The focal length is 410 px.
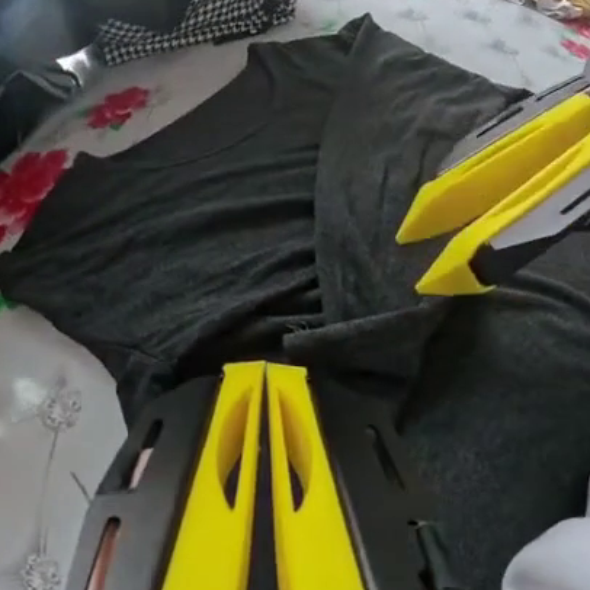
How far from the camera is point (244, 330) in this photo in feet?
0.811

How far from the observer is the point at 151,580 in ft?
0.180

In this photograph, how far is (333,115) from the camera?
0.362m

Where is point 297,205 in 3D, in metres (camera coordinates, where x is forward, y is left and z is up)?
(0.300, -0.002, 0.066)

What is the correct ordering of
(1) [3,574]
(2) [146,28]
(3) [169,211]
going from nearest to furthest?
1. (1) [3,574]
2. (3) [169,211]
3. (2) [146,28]

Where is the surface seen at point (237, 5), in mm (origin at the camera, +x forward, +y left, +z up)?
(464, 68, 380)

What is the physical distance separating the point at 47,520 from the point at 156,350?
0.130 metres

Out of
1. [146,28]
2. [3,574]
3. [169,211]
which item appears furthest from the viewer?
[146,28]

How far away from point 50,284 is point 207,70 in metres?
0.313

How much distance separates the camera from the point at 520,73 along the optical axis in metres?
0.432

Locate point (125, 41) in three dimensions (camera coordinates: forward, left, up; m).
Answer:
(0.438, 0.202, 0.324)

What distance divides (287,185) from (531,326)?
204 millimetres

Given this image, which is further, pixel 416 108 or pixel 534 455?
pixel 416 108

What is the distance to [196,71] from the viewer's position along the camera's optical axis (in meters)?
0.440

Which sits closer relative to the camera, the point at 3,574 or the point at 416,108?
the point at 3,574

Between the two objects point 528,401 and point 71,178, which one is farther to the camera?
point 71,178

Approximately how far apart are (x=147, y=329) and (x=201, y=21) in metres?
0.428

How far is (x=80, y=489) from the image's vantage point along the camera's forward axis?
0.680 feet

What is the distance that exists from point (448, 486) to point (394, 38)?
0.475m

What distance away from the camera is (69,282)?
275 millimetres

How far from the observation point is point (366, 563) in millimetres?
61

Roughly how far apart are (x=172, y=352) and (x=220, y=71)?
0.357 meters

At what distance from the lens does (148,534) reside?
2.47 inches
